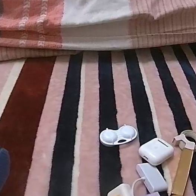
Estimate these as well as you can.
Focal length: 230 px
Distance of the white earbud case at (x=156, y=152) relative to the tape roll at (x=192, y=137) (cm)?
About 8cm.
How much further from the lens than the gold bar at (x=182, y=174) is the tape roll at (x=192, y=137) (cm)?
About 6cm.
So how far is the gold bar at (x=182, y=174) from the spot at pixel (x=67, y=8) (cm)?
About 43cm.
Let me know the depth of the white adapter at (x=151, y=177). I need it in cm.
About 31cm.
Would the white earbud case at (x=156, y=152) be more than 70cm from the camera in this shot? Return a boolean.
False
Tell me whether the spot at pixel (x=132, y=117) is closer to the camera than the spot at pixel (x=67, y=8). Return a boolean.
True
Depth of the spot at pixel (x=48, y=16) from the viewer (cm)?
About 49cm.
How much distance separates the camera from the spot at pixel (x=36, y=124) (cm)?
About 38cm.
